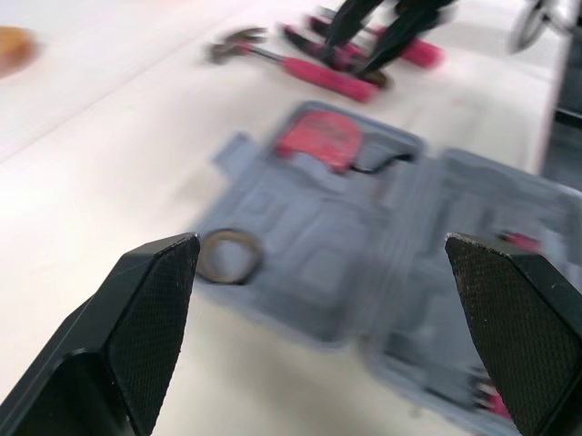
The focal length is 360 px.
the case near (299, 272) z distance from camera: 0.23 m
distance camera to the spot at (307, 130): 0.30 m
depth reading for the spot at (438, 395): 0.19 m
nearer of the spot at (401, 223) and the spot at (289, 328): the spot at (289, 328)
distance between the case near (299, 272) and the spot at (263, 230): 0.04 m
the spot at (406, 379) depth value: 0.18 m
